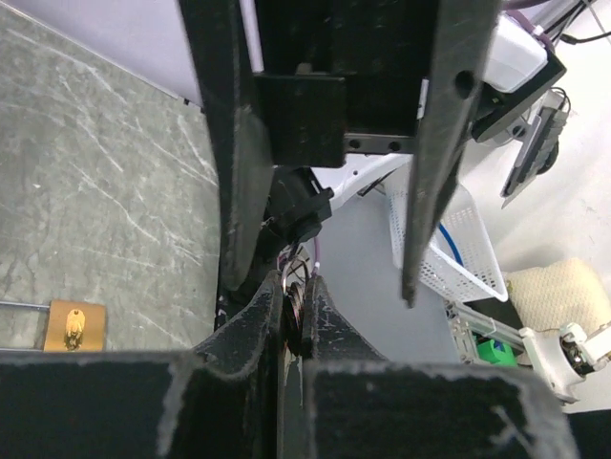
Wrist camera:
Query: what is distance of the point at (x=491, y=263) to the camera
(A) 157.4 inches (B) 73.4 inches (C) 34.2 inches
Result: (C)
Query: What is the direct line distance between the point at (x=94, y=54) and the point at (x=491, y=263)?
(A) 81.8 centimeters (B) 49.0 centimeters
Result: (A)
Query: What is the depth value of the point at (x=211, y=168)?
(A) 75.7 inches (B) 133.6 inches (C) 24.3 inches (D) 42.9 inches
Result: (C)
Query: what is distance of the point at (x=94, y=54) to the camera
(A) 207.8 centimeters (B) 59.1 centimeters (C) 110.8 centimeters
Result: (B)
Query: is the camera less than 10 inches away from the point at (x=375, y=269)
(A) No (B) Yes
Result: (A)
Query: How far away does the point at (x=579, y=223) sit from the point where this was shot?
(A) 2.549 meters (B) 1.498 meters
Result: (B)
